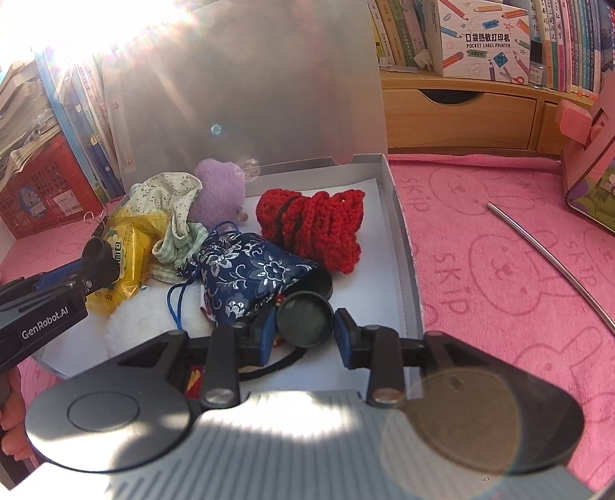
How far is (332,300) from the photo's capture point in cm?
18.7

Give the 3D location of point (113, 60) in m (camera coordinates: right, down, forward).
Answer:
(-0.235, -0.227, 0.237)

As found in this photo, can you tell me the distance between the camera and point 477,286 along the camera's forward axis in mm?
175

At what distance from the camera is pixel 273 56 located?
0.233 m

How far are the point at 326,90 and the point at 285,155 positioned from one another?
3.10 inches

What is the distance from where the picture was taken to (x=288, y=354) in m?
0.164

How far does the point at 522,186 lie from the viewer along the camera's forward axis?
0.235 meters

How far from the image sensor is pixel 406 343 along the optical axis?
8.7cm

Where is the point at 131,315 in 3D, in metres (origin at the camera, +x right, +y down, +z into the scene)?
(-0.109, 0.044, 0.153)

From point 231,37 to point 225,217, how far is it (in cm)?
18.6

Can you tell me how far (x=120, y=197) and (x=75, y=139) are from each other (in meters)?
0.118

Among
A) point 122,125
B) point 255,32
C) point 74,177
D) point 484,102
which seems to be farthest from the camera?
point 74,177

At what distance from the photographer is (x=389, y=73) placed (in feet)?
0.885

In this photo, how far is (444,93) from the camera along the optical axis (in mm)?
251

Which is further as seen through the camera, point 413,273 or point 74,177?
point 74,177

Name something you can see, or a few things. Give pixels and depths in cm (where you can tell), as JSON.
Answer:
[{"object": "metal rod", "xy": [552, 260]}, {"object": "pink box", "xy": [588, 153]}, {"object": "blue floral pouch", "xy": [246, 269], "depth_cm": 17.1}]

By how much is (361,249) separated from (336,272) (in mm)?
28

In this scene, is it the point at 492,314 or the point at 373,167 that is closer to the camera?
the point at 492,314
